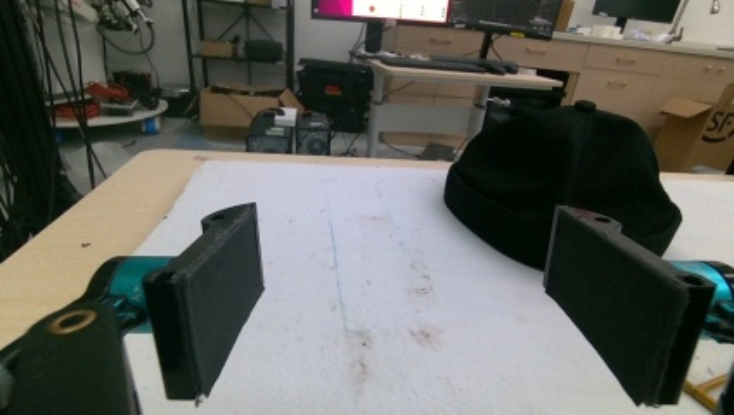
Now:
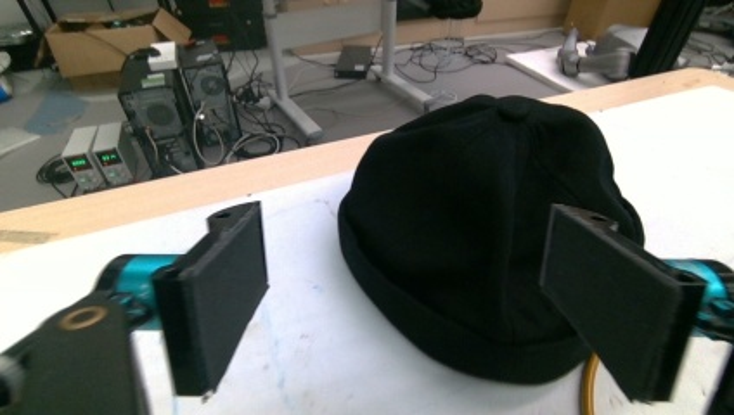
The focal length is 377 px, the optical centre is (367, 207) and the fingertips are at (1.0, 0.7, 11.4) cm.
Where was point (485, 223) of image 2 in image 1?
[557, 164]
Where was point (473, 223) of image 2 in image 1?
[549, 165]
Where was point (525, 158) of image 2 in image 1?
[590, 132]
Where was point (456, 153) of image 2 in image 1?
[542, 125]
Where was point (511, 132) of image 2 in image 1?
[582, 115]
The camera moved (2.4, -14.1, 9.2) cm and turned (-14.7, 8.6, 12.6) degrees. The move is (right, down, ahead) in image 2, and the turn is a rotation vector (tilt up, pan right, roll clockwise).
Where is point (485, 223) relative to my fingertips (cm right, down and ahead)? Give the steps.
In image 1: (557, 164)
Lens distortion: small
Without the rotation = (557, 164) rotated by (14.7, -8.6, -12.6) degrees = (478, 31)
Disparity in y = 31 - 223 = -192 px
Pixels from centre = 31 - 207 = -176 px
Depth = (focal length · move down - pixels from centre · move ahead) / disparity = (377 · (-14.1) - (-176) · 9.2) / (-192) = (-5315.7 - (-1619.2)) / (-192) = -3696.5 / (-192) = 19.3 cm
Right of the camera = (x - centre x) · depth / focal length = (485 - 367) · 19.3 / 377 = 6.0 cm
Down from the camera = (y - centre y) · depth / focal length = (223 - 207) · 19.3 / 377 = 0.8 cm
Offset = (right, down, depth) - fingertips = (6.0, 0.8, 19.3) - (1.0, 0.7, 11.4) = (5.0, 0.1, 7.9) cm
Is that point where the fingertips would close? no
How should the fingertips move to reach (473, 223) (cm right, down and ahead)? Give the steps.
In image 1: (549, 165)
Lens distortion: small
Without the rotation = (549, 165) rotated by (14.7, -8.6, -12.6) degrees = (470, 34)
Disparity in y = 34 - 223 = -189 px
Pixels from centre = 34 - 207 = -173 px
Depth = (focal length · move down - pixels from centre · move ahead) / disparity = (377 · (-14.1) - (-173) · 9.2) / (-189) = (-5315.7 - (-1591.6)) / (-189) = -3724.1 / (-189) = 19.7 cm
Right of the camera = (x - centre x) · depth / focal length = (473 - 367) · 19.7 / 377 = 5.5 cm
Down from the camera = (y - centre y) · depth / focal length = (223 - 207) · 19.7 / 377 = 0.8 cm
Offset = (right, down, depth) - fingertips = (5.5, 0.8, 19.7) - (1.0, 0.7, 11.4) = (4.5, 0.1, 8.3) cm
Is that point where the fingertips would close? no
